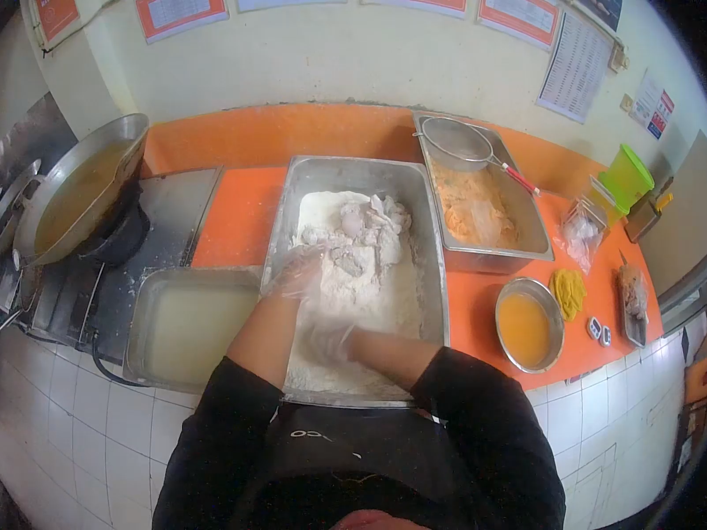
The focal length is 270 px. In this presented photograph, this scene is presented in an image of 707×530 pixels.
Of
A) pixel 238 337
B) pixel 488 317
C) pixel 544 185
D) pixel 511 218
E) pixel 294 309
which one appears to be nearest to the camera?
pixel 238 337

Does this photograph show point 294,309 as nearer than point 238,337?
No

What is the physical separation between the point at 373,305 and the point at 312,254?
212mm

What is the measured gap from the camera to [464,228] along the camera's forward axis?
0.69 meters

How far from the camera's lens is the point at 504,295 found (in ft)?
1.83

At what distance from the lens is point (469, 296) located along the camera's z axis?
655 millimetres

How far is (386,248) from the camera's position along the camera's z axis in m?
0.62

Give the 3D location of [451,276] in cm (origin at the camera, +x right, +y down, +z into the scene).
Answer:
(27.1, 3.1, 71.1)

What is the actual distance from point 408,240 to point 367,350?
355 millimetres

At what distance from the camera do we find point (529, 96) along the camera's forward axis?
0.68m

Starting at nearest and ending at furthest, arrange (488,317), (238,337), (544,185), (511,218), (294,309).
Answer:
1. (238,337)
2. (294,309)
3. (488,317)
4. (511,218)
5. (544,185)

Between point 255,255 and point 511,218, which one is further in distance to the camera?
point 511,218

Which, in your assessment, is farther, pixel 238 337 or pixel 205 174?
pixel 205 174

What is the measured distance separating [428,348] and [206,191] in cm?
73.8

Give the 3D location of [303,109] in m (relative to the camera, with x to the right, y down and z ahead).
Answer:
(-0.153, -0.519, 0.785)

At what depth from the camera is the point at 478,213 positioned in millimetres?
653

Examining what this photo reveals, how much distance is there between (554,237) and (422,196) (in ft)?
1.80

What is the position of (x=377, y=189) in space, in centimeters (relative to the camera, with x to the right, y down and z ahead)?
(6.5, -19.2, 67.7)

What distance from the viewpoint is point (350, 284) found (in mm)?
600

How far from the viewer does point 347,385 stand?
473 mm

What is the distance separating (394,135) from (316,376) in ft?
2.69

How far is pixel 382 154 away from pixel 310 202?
437 mm

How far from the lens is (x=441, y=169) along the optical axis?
81.2 centimetres
